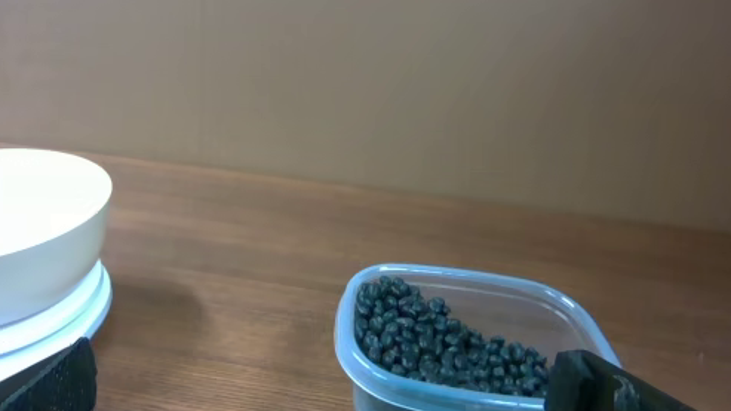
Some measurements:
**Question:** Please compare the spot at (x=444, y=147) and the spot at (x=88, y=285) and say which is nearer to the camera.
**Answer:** The spot at (x=88, y=285)

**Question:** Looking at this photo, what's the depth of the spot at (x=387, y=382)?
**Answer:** 247 mm

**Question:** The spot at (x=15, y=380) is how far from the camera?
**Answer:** 71 mm

